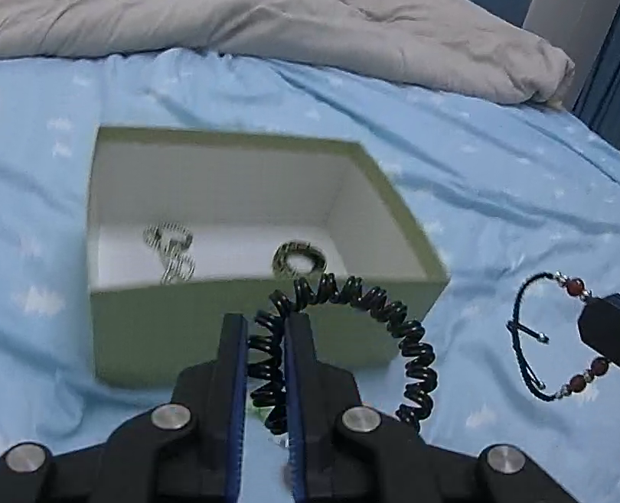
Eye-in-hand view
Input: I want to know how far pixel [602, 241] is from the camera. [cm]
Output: 65.5 cm
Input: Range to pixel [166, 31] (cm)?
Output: 68.9 cm
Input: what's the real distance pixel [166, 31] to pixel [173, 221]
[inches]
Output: 17.1 in
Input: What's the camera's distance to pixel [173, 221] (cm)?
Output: 43.3 cm
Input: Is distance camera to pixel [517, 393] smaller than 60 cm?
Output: Yes
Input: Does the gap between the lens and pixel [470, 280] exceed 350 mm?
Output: Yes
